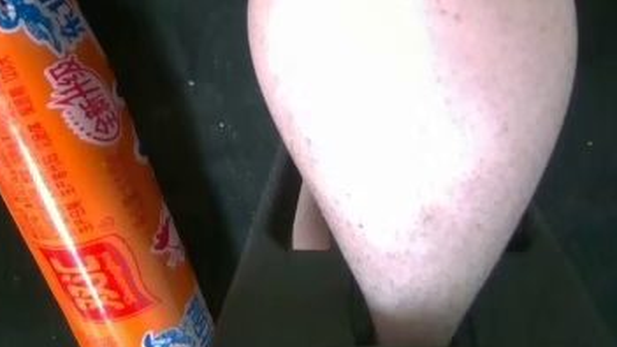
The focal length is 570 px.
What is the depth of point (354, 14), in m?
0.075
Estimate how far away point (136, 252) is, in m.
0.116
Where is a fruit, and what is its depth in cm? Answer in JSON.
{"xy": [413, 108], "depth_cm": 7.2}
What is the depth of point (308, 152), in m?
0.080
